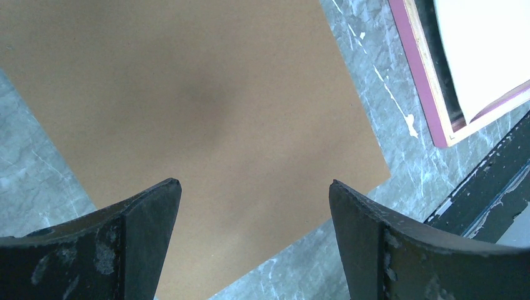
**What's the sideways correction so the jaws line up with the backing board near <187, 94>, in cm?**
7.2 cm left

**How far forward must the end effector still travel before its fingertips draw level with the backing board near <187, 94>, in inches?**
5.2 in

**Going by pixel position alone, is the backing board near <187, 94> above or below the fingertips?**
above

